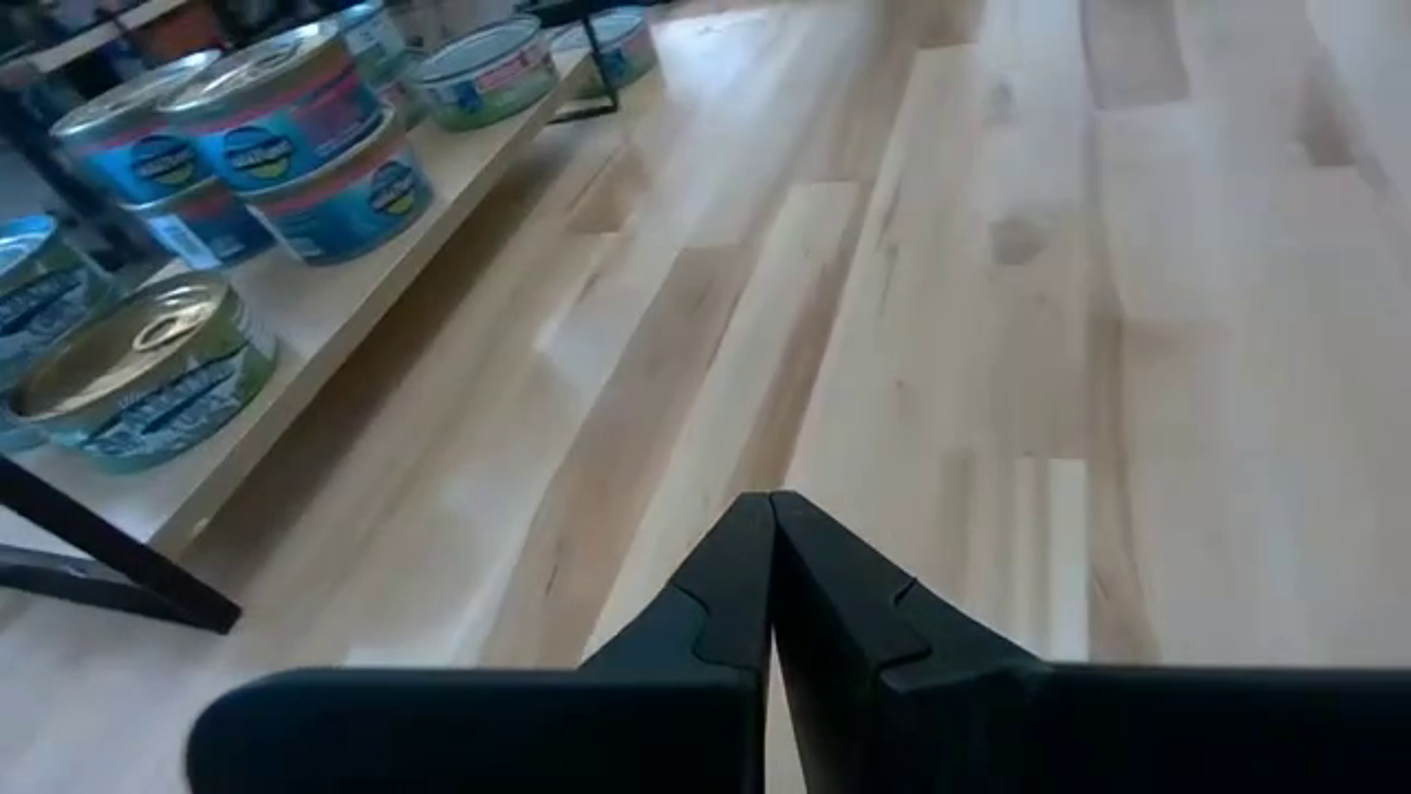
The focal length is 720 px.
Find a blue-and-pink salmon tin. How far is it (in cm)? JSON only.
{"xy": [276, 109], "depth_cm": 29.8}
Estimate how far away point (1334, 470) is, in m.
0.182
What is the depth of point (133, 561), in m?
0.229
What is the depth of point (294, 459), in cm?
32.2
